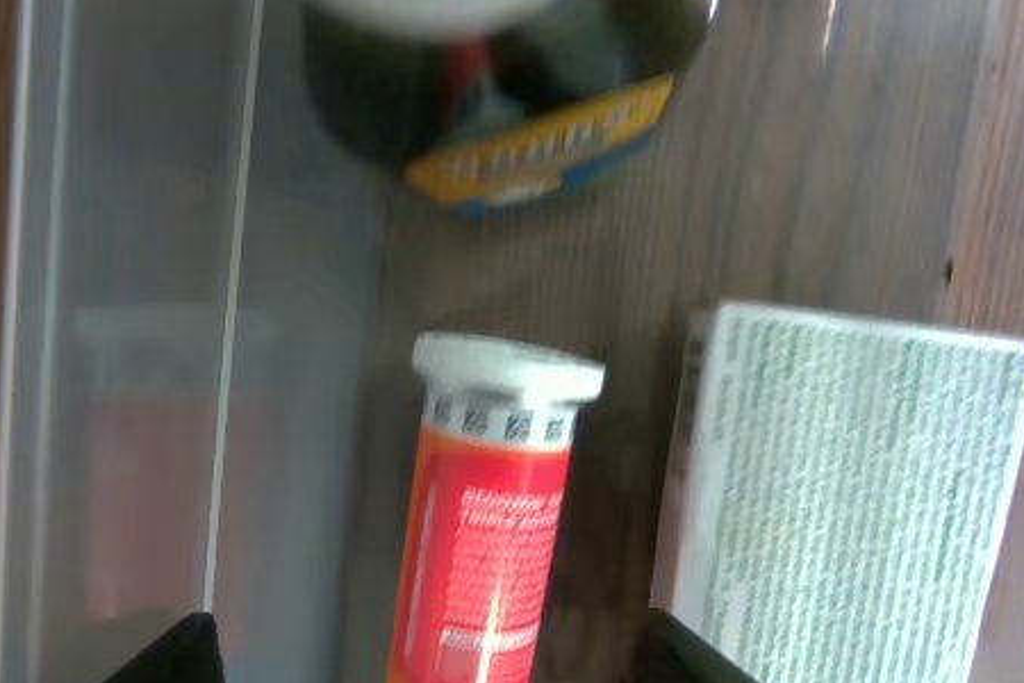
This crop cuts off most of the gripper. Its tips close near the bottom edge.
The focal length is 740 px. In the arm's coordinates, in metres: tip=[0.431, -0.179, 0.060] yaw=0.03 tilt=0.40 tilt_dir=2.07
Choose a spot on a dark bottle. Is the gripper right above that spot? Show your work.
Dark bottle: at (499, 112)
Going straight down, the gripper lands at: (488, 514)
Error right in the image ≈ 0.009 m
Error up in the image ≈ 0.067 m
Image right, in the arm's axes = (cos(yaw), sin(yaw)) = (cos(0.03), sin(0.03)) = (1.000, 0.030)
Image up, in the arm's axes = (-sin(yaw), cos(yaw)) = (-0.030, 1.000)
Move = error right * image right + error up * image up = 0.009 * (1.000, 0.030) + 0.067 * (-0.030, 1.000) = (0.007, 0.067) m
Target = tip + move = (0.431, -0.179) + (0.007, 0.067) = (0.438, -0.112) m
Length of the move = sqrt(0.007^2 + 0.067^2) = 0.067 m
Lined up (within 0.02 m)? 0.067 >= 0.02, so no
